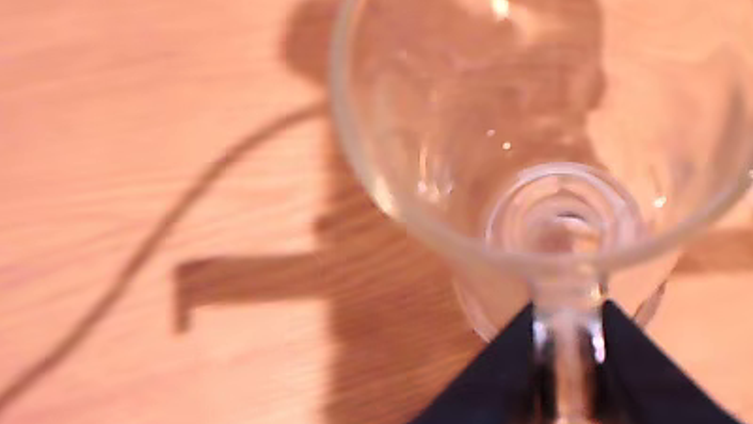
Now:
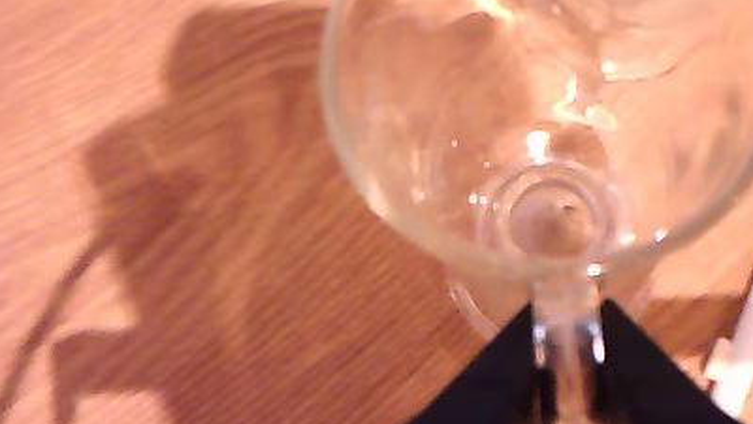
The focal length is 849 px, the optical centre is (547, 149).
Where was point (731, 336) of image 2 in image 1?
out of view
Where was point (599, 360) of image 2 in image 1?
on the gripper
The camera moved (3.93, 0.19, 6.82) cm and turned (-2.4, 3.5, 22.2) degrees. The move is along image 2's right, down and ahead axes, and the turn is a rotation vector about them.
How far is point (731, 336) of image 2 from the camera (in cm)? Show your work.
Same point in image 1: out of view, so can't triangulate
Depth by eye: about 22.3 cm
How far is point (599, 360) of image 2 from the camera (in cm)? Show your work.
Same point in image 1: it moves with the camera, so can't triangulate
Depth by eye: about 11.2 cm
